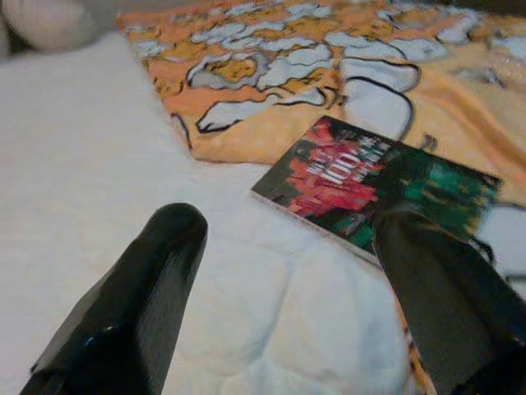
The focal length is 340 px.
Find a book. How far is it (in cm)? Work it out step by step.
Location: (370, 183)
Edges: (280, 159), (474, 230)
Span in pixels = √((474 − 280)² + (230 − 159)²) = 207 px
True span ≈ 19.8 cm
Distance = focal length × true span / span in pixels = 340 × 19.8 / 207 = 32.5 cm
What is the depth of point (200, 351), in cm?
24.6
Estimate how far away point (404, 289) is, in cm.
9.0
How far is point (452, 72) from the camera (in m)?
0.54
